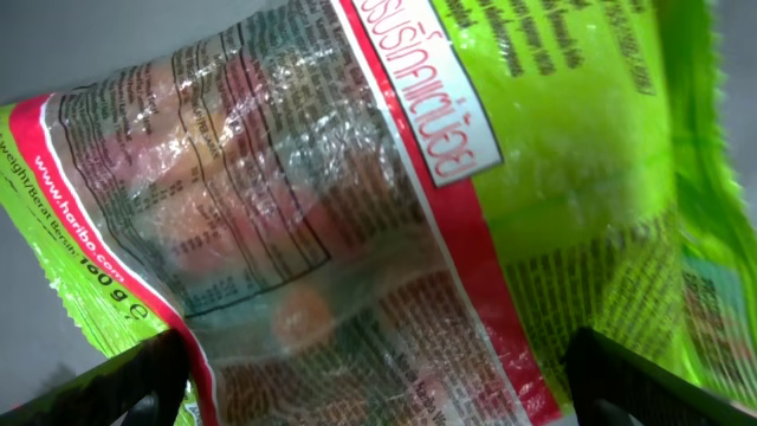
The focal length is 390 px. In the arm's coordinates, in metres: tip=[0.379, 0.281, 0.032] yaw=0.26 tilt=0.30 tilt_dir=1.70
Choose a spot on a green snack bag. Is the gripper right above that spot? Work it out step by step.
Green snack bag: pixel (393, 187)
Where the gripper would land: (375, 350)
Gap right in the image: about 0.004 m
Gap up in the image: about 0.041 m
Image right, in the arm's axes = (cos(yaw), sin(yaw)) = (cos(0.26), sin(0.26)) = (0.966, 0.257)
Image up, in the arm's axes = (-sin(yaw), cos(yaw)) = (-0.257, 0.966)
Move = gap right * image right + gap up * image up = 0.004 * (0.966, 0.257) + 0.041 * (-0.257, 0.966) = (-0.007, 0.041) m
Goal = tip + move = (0.379, 0.281) + (-0.007, 0.041) = (0.372, 0.322) m
Length of the move = sqrt((-0.007)^2 + 0.041^2) = 0.042 m
Lined up (within 0.02 m)? 0.042 >= 0.02, so no
